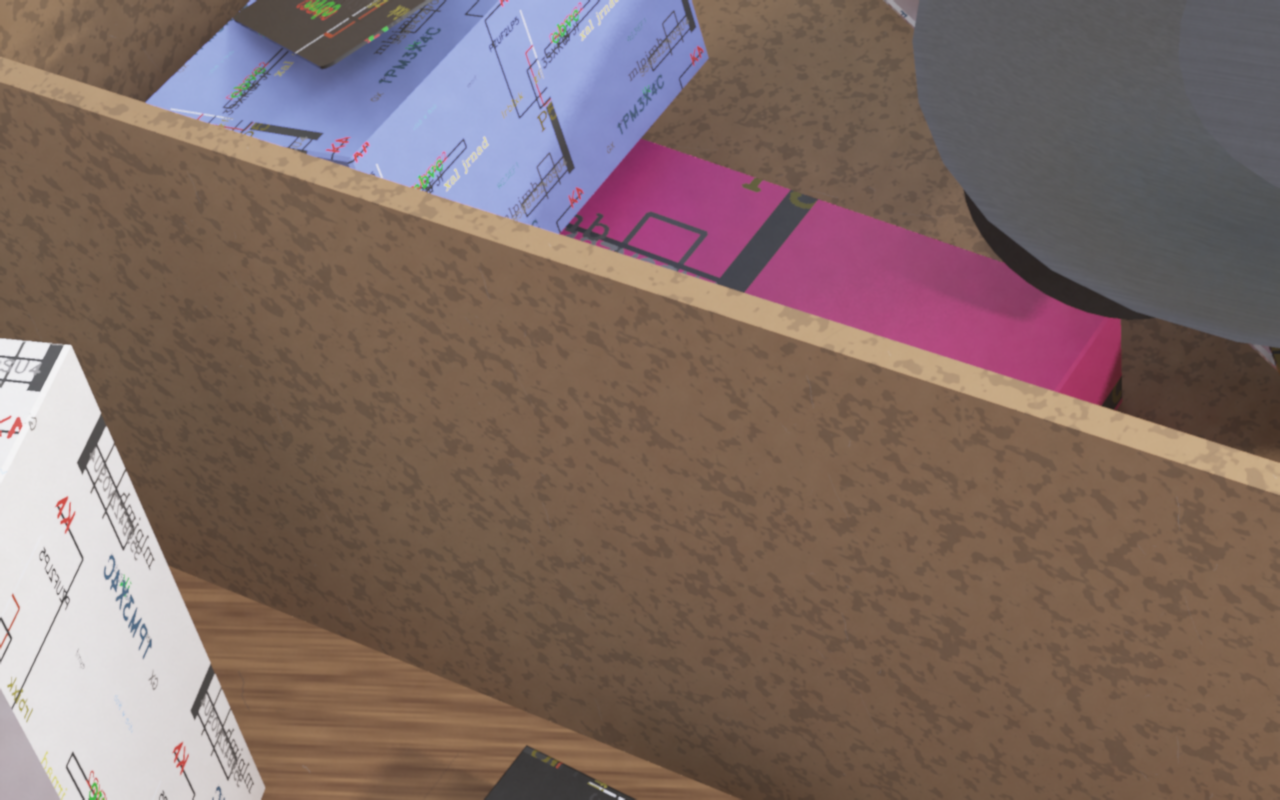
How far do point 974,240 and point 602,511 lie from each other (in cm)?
20.1

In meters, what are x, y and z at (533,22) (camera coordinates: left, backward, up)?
(0.026, -0.660, 0.090)

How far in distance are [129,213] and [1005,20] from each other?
193mm

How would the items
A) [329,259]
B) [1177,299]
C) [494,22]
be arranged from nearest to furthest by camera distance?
[1177,299] < [329,259] < [494,22]

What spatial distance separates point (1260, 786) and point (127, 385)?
0.276 m

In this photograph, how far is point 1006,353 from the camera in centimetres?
65.3

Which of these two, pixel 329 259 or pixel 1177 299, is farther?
pixel 329 259

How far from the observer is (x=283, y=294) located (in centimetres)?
57.2

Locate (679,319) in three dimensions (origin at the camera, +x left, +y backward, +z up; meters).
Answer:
(-0.007, -0.504, 0.015)

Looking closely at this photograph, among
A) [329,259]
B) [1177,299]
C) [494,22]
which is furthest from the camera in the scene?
[494,22]

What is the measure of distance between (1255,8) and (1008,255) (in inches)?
3.17

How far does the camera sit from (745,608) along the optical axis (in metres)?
0.566

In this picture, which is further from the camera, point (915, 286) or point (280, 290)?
point (915, 286)

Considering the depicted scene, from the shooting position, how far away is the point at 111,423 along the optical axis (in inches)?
25.91

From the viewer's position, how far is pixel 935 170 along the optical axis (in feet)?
2.465

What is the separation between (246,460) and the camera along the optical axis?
63.5cm

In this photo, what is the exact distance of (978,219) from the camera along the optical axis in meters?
0.630

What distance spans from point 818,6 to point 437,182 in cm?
20.2

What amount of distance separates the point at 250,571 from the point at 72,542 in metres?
0.136

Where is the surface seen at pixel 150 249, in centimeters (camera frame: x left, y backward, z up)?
(10.4, -58.7, 3.2)

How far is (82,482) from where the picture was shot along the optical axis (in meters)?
0.545

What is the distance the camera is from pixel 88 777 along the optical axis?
560 millimetres
